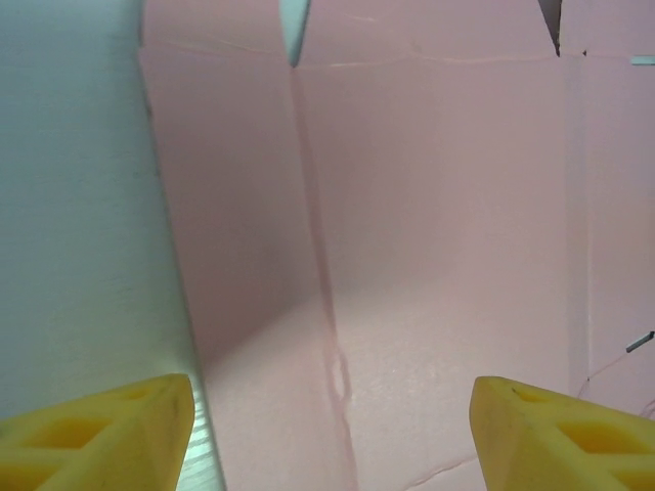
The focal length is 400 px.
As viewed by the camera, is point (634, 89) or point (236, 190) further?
point (634, 89)

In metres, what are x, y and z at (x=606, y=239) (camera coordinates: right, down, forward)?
(0.133, -0.003, 0.187)

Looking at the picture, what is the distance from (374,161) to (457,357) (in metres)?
0.080

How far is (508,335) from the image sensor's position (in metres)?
0.160

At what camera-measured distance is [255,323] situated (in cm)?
10.9

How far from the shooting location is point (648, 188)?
0.200m

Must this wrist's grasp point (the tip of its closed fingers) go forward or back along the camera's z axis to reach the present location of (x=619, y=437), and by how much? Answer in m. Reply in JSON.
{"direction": "back", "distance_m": 0.027}

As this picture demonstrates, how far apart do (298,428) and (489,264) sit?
90 mm

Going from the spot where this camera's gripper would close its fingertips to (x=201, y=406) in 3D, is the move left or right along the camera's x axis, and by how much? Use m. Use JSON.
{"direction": "left", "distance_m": 0.034}

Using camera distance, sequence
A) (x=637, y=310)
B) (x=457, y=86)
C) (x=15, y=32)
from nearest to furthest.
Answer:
(x=15, y=32)
(x=457, y=86)
(x=637, y=310)

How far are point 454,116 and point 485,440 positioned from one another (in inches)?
3.91

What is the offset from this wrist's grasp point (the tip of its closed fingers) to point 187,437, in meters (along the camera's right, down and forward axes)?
(-0.034, 0.010, -0.001)

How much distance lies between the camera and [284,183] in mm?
109

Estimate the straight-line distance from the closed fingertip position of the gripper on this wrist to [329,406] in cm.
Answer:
3.4

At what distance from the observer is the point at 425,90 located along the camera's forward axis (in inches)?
5.03

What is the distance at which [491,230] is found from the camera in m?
0.149

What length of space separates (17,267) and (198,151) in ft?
0.148

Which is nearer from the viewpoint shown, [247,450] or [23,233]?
[23,233]

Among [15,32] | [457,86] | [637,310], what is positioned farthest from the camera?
[637,310]

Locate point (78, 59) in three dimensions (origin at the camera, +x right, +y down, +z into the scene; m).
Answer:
(-0.052, -0.039, 0.084)

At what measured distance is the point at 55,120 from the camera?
8.3cm

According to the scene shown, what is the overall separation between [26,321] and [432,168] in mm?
118

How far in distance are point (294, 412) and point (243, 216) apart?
0.196ft

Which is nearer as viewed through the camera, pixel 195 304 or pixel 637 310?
pixel 195 304

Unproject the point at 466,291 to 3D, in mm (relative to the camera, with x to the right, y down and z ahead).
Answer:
(52, 17, 147)

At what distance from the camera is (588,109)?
0.170 metres

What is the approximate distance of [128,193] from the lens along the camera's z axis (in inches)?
3.58
